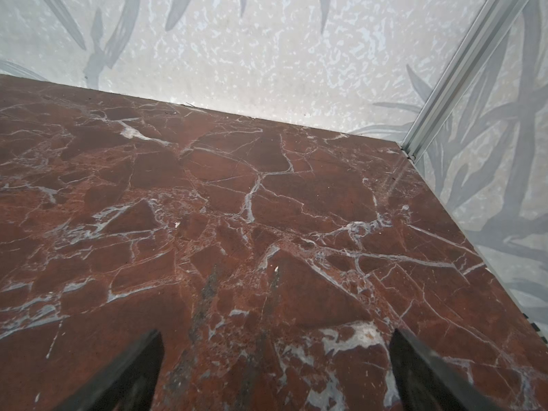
Point (76, 394) sits 62 mm from the camera.
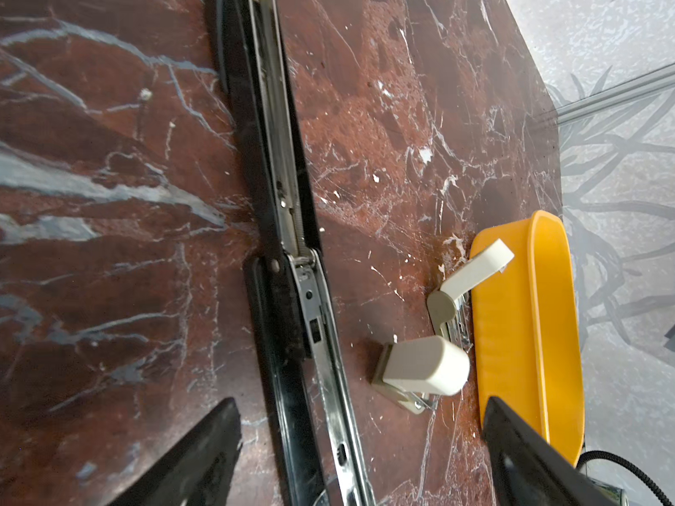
Point (174, 175) sits 128 mm from the camera.
